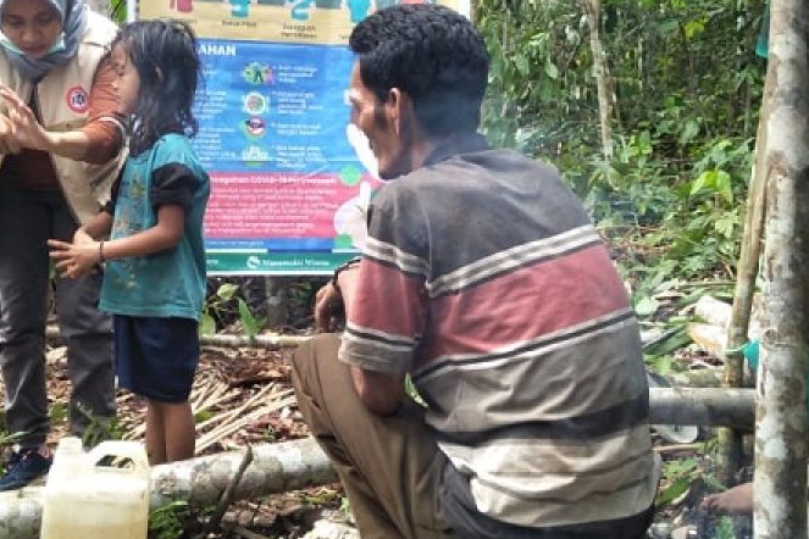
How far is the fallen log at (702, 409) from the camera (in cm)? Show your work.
Edge pixels: (649, 402), (755, 411)
Real span ≈ 36.8 cm
Span in the image = sqrt((755 - 649)^2 + (411 - 402)^2) = 106 px
Focal length ≈ 970 px
Distance from the camera = focal length * real span / span in the image = 970 * 36.8 / 106 = 336.8 cm
